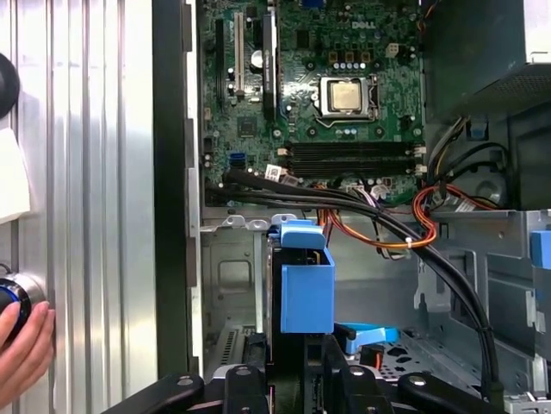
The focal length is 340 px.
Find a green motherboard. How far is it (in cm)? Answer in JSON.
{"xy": [311, 79], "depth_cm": 37.6}
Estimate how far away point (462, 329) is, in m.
0.32
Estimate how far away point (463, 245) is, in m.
0.31
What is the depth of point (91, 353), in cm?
37.8
